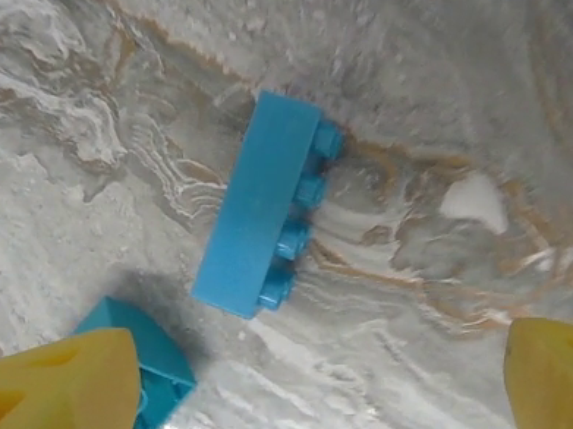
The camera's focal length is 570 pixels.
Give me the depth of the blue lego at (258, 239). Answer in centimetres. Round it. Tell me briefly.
The blue lego at (258, 239) sits about 16 cm away.

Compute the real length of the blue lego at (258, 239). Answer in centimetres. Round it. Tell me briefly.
Estimated 6 cm.

